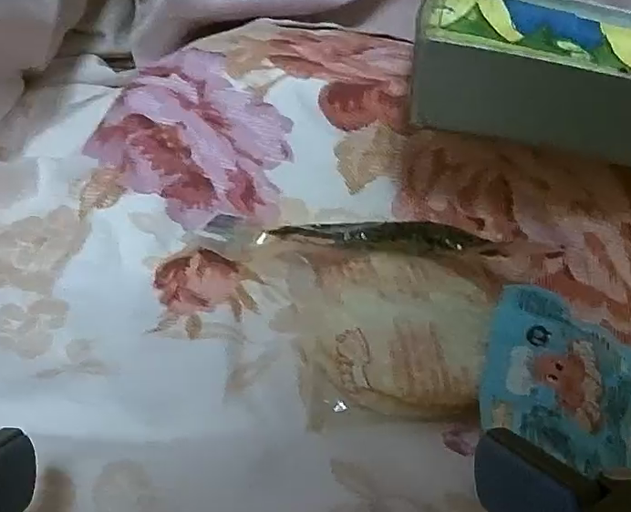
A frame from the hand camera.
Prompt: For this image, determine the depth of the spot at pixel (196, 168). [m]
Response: About 0.309m.

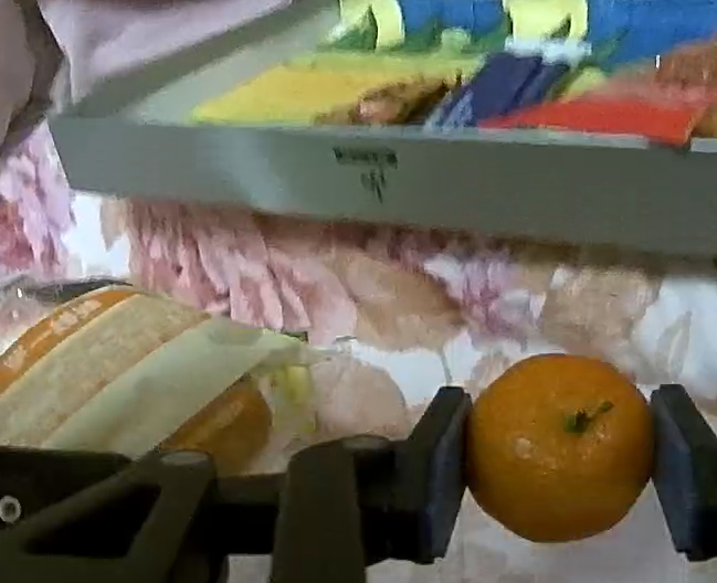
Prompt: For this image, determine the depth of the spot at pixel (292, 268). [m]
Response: About 0.348m.

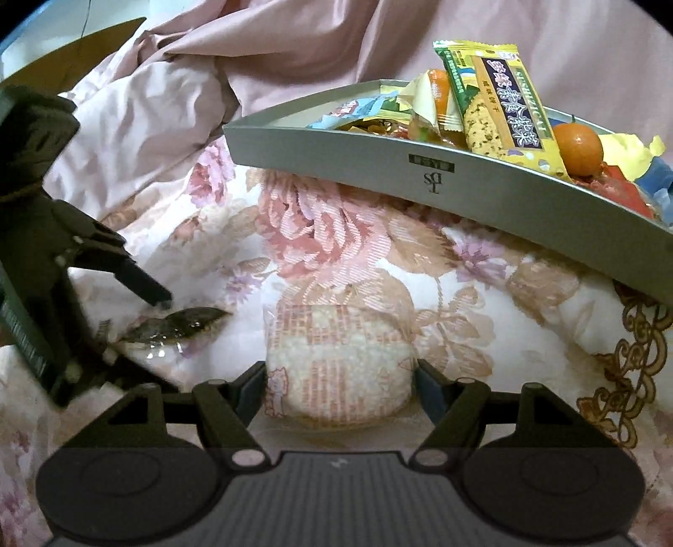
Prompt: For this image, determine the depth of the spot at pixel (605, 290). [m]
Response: About 0.120m.

